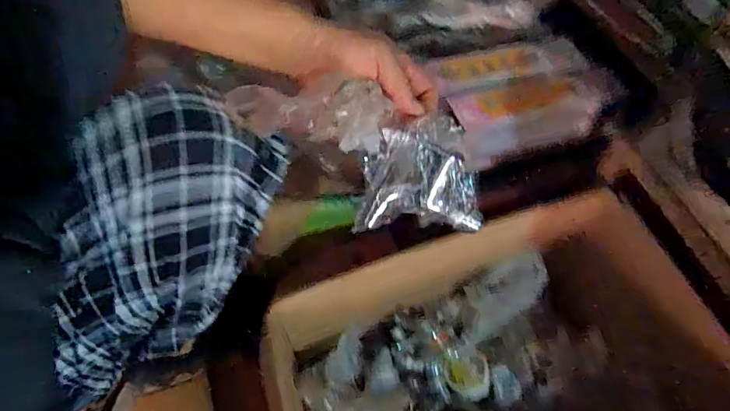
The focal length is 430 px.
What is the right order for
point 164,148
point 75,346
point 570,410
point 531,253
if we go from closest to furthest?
point 164,148 → point 75,346 → point 570,410 → point 531,253

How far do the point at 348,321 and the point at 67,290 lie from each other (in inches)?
13.58

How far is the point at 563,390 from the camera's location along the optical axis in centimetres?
51.7

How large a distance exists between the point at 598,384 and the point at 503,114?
0.331m

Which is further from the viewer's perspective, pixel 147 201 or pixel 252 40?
pixel 252 40

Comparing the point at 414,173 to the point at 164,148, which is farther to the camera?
the point at 414,173

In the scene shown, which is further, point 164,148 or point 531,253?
point 531,253

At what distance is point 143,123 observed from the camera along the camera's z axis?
295 mm

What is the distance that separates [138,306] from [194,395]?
0.376 metres

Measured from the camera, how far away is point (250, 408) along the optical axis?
636mm

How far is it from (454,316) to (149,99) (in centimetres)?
44.3

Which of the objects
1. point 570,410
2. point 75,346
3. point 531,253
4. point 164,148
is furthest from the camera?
point 531,253

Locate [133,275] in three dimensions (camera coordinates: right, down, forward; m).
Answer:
(-0.163, 0.049, 0.305)

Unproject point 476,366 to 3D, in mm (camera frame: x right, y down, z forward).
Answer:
(142, 204, 553)

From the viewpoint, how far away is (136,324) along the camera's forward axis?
1.120 feet

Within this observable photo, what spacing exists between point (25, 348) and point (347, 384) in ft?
1.160

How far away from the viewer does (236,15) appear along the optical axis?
321 millimetres

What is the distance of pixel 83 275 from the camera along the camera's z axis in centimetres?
30.2

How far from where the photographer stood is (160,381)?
628mm

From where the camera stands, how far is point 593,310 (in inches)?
21.01

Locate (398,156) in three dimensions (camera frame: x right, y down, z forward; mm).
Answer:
(29, -41, 368)

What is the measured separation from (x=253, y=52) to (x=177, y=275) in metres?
0.179

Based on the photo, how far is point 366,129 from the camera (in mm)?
339
